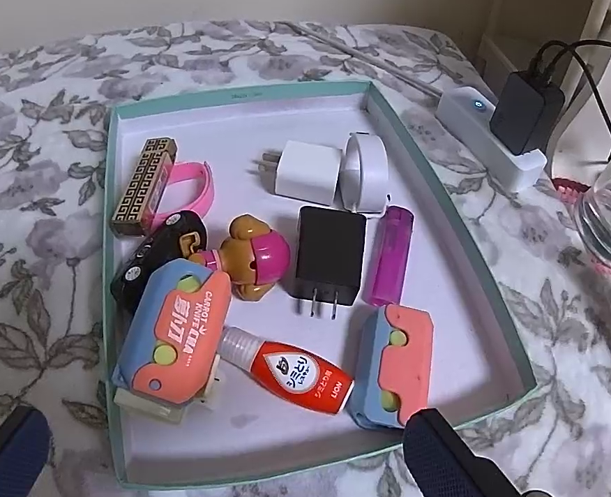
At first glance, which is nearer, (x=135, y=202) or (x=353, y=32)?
(x=135, y=202)

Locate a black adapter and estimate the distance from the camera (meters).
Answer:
[525,110], 0.308 meters

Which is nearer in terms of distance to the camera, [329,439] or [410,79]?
[329,439]

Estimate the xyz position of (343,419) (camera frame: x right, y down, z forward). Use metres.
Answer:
(0.023, 0.091, 0.219)

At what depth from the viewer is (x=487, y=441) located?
22.1cm

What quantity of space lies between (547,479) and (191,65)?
1.553 ft

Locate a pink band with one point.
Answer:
[191,186]

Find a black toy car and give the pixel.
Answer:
(155, 260)

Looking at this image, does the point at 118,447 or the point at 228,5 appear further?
the point at 228,5

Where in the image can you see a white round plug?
[365, 173]

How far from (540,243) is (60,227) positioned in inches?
14.80

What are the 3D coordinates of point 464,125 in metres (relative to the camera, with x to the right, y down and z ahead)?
(0.152, -0.115, 0.375)

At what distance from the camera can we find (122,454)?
17.4 cm

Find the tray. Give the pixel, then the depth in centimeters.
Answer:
(459,238), 28.3 centimeters

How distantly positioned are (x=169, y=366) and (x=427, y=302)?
0.551ft

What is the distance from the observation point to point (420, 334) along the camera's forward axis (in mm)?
232

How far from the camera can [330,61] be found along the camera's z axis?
440 millimetres

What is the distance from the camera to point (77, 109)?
1.167 ft

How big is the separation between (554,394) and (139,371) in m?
0.256

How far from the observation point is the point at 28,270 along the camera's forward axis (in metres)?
0.252

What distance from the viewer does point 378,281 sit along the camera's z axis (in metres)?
0.263

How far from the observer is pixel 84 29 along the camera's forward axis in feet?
1.514
